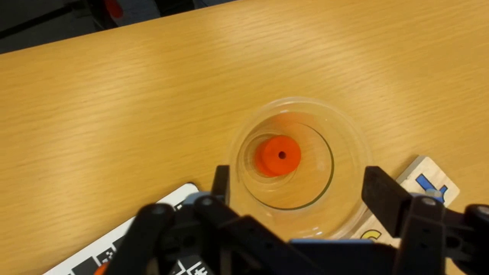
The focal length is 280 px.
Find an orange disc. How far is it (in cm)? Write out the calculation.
Location: (277, 154)
Opposite edges: (254, 161), (300, 150)
Size in the image = √((300 - 254)² + (161 - 150)²) = 47 px
Real size ≈ 4.5 cm
Depth = focal length · real size / size in the image = 280 · 4.5 / 47 = 26.8 cm
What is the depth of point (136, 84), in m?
0.265
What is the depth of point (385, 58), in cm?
28.8
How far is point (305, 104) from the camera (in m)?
0.280
